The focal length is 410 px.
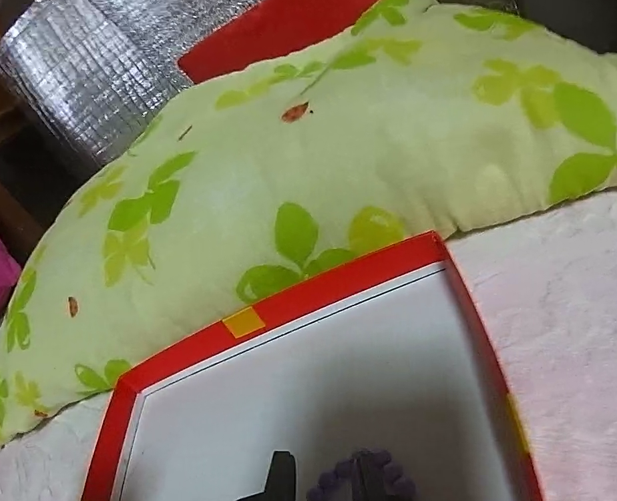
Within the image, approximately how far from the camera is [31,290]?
1.250ft

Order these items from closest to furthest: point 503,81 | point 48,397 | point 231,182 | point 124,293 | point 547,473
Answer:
point 547,473
point 503,81
point 231,182
point 124,293
point 48,397

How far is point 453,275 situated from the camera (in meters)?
0.212

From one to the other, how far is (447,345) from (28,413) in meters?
0.462

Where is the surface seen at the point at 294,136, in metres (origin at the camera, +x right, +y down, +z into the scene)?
(-0.009, -0.074, 0.257)

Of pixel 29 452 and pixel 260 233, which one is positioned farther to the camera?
pixel 29 452

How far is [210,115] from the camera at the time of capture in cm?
41.4

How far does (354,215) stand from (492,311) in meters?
0.100

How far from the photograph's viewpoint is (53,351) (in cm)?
33.9

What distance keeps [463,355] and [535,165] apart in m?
0.127

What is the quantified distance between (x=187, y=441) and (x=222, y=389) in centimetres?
4.1

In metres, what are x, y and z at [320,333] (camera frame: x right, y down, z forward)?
(0.008, 0.051, 0.245)

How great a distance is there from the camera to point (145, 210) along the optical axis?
0.320 m

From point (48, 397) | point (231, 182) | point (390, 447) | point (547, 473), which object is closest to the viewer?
point (547, 473)

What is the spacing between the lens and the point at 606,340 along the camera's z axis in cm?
15.6

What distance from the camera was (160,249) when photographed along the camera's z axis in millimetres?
296

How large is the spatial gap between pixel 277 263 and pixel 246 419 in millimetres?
102

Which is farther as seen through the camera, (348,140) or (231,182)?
(231,182)

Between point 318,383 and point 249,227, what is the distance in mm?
111

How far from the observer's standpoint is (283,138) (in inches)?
10.25

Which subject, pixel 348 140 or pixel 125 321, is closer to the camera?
pixel 348 140

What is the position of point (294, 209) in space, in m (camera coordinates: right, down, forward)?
(-0.008, -0.026, 0.257)

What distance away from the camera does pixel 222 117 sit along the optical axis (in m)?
0.372
